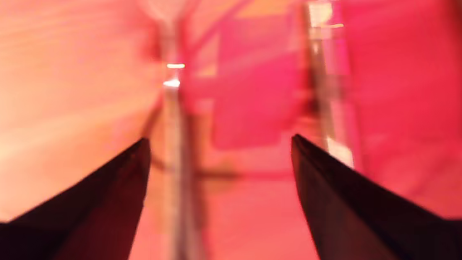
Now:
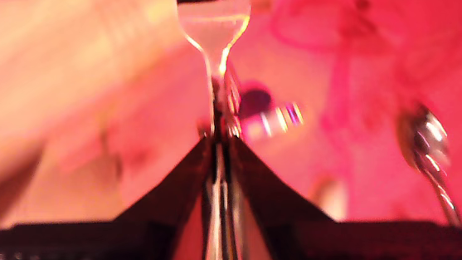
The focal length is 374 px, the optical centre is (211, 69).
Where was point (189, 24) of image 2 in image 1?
moved
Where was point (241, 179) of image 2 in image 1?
on the gripper
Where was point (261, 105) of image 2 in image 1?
out of view
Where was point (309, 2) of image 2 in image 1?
out of view
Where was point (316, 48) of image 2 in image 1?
out of view
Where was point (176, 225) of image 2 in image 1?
on the gripper
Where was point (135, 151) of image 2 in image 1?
out of view
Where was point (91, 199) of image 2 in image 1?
out of view
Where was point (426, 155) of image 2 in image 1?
out of view
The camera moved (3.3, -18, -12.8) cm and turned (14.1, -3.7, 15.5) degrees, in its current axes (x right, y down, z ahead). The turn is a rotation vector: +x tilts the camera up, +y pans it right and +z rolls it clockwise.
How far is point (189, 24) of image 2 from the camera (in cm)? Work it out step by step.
Match in image 1: it moved, so can't triangulate
Depth by eye ≈ 12.8 cm
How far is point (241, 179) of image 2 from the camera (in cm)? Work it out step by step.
Match in image 1: it moves with the camera, so can't triangulate
Depth by eye ≈ 9.9 cm
